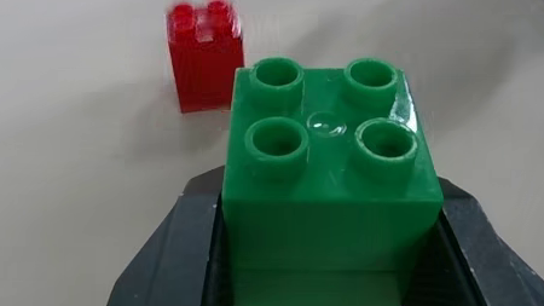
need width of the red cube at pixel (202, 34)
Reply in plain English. Measured across, the red cube at pixel (202, 34) comes to 1.3 in.
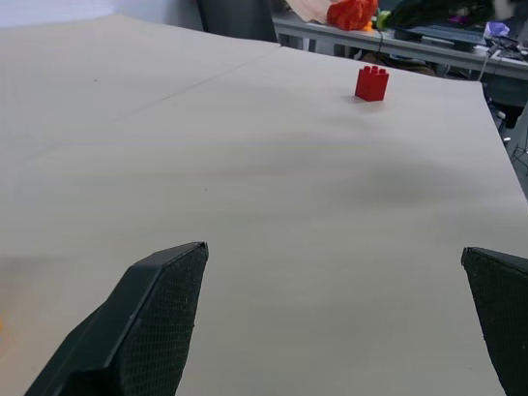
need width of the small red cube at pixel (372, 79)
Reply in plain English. Measured across, the small red cube at pixel (372, 79) comes to 1.5 in.
